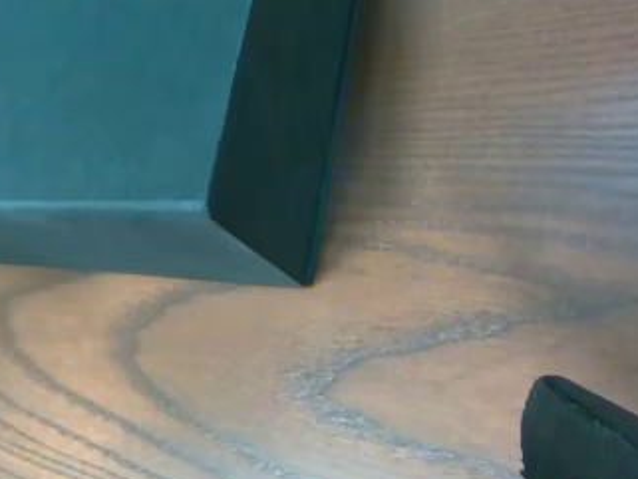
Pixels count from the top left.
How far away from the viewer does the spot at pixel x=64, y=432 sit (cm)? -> 28.8 centimetres.
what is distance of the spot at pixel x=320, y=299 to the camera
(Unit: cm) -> 26.2 centimetres.
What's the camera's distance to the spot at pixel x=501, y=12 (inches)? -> 10.8 inches.
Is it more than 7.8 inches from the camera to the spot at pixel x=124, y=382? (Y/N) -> Y.
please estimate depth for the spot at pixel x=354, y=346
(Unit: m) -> 0.249 metres.
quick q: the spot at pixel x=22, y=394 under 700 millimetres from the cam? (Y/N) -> Y.
